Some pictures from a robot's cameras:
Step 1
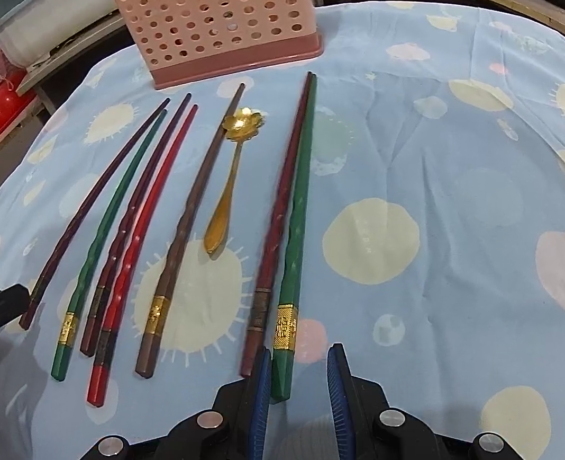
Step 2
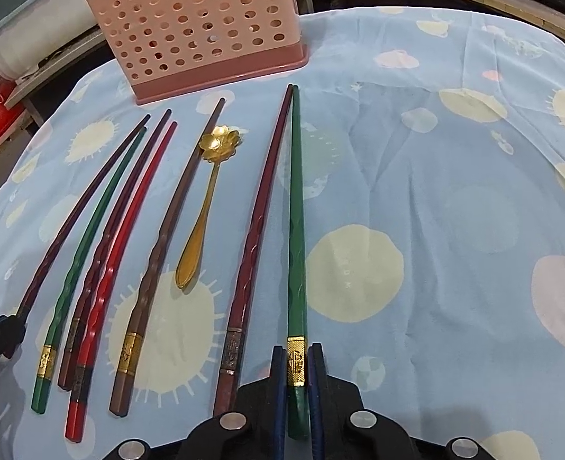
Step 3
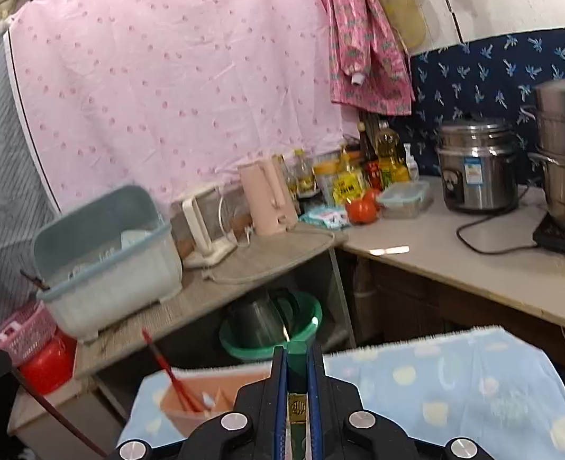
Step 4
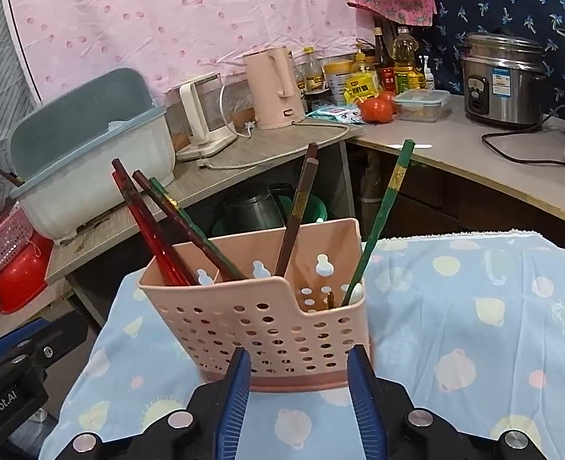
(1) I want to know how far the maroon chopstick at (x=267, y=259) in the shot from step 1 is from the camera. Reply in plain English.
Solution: 6.2 in.
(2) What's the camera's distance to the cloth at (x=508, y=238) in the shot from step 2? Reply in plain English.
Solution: It's about 5.2 in away.
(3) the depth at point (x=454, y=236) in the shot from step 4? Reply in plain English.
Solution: Maybe 17.5 in.
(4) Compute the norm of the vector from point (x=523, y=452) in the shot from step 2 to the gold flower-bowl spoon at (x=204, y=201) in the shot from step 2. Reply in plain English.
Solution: About 7.9 in apart.
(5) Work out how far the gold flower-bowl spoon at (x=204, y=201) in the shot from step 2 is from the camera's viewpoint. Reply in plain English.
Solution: Roughly 7.5 in from the viewpoint.
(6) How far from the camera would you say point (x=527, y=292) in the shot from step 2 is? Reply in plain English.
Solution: 4.5 in from the camera.
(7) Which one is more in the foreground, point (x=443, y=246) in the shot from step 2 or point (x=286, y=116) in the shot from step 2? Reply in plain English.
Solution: The nearer one is point (x=443, y=246) in the shot from step 2.
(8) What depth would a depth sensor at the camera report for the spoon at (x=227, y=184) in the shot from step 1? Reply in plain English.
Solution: I'd say 7.8 in.
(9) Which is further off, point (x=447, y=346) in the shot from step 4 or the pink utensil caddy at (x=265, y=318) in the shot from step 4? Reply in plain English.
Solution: Point (x=447, y=346) in the shot from step 4 is the more distant one.
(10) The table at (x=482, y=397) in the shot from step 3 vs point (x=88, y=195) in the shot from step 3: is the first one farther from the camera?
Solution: no
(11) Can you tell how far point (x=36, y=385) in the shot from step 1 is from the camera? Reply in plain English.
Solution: Estimated at 5.5 in.
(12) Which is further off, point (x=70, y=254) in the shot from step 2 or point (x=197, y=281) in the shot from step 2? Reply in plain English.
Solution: Point (x=70, y=254) in the shot from step 2 is the more distant one.
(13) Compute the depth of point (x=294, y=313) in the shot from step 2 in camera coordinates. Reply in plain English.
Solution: 5.3 in, roughly.
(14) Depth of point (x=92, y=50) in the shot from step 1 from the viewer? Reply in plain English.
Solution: Around 22.1 in.
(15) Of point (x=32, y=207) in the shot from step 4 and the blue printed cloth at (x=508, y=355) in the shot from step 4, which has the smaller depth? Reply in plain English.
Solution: The blue printed cloth at (x=508, y=355) in the shot from step 4 is nearer.
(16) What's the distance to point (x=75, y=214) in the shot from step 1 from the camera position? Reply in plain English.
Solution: Estimated at 8.9 in.
